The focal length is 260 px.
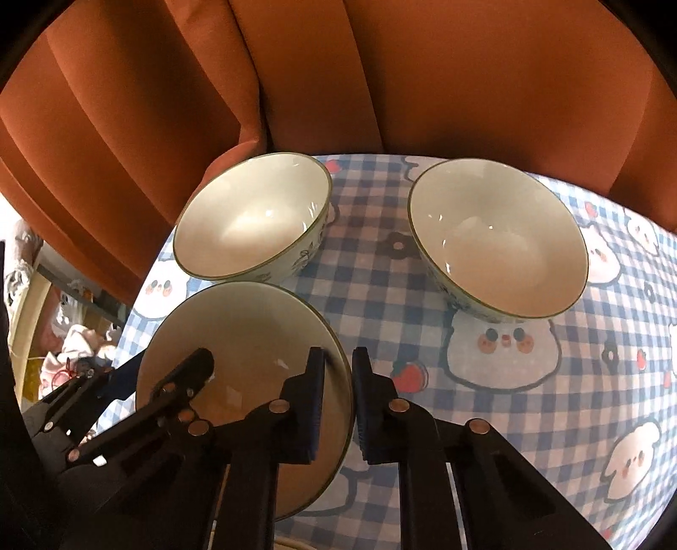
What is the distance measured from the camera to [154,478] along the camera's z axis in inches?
1.69

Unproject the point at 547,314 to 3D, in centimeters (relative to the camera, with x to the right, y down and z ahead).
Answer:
(10.7, 1.2, 10.0)

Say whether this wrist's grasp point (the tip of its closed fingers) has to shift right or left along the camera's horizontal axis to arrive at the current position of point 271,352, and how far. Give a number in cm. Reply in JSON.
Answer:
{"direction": "left", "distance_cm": 3.8}

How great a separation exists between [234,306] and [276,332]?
0.094 ft

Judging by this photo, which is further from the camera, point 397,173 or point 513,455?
point 397,173

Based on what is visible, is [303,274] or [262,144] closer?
[303,274]

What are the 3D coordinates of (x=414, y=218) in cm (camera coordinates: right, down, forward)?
(4.4, -4.1, 13.9)

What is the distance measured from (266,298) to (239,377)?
5.6cm

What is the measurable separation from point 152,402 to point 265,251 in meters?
0.156

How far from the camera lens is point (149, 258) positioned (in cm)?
46.9

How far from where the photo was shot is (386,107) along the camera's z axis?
8.65 inches

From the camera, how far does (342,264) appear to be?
21.5 centimetres

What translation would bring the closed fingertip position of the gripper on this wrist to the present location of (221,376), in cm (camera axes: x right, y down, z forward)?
(-7.3, 1.8, 1.6)

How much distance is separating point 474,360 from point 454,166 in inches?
5.42

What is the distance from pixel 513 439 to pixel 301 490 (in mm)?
143

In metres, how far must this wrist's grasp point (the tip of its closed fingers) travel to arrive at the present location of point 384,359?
0.055

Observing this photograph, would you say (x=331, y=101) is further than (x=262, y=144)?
No

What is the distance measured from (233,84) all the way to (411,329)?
0.263 metres

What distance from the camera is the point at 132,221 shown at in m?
0.359

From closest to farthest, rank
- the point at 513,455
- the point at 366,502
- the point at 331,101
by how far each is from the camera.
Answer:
the point at 513,455
the point at 366,502
the point at 331,101

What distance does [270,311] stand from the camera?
0.134 metres

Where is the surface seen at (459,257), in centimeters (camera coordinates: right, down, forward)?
(8.7, -2.3, 17.0)

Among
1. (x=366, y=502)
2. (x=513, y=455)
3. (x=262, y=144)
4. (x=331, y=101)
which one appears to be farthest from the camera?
(x=262, y=144)

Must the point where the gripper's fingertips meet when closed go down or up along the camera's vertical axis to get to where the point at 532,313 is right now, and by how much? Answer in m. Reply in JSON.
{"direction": "up", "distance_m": 0.024}

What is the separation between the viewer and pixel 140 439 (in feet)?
0.213

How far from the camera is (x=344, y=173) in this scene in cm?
27.2

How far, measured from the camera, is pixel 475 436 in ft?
0.198
